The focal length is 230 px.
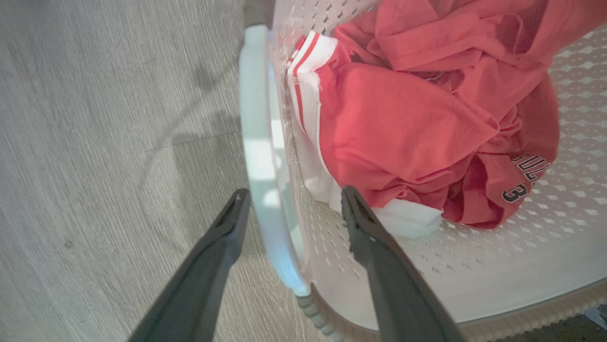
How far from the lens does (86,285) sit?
0.915ft

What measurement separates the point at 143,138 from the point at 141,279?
0.177m

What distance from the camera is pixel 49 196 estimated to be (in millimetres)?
255

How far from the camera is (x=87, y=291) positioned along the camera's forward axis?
0.921 feet

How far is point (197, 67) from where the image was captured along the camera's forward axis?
0.247 metres

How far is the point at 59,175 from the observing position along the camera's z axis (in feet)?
0.827

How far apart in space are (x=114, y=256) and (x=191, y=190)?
0.130 m

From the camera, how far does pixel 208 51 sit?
245 mm

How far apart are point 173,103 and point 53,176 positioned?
164 millimetres

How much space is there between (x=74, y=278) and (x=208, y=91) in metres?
0.288

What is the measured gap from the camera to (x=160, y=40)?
239 millimetres

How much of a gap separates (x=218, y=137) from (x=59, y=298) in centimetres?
29.7

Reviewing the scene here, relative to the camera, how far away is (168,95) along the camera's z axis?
249 mm

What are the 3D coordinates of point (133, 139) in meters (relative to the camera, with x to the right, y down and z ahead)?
(-0.187, -0.028, 0.253)

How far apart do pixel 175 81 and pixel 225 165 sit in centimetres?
10.4

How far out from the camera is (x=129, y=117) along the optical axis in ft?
0.817

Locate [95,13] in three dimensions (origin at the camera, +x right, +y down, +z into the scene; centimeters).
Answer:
(-21.5, -15.7, 22.8)

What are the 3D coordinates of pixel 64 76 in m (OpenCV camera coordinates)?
(-0.255, -0.094, 0.236)
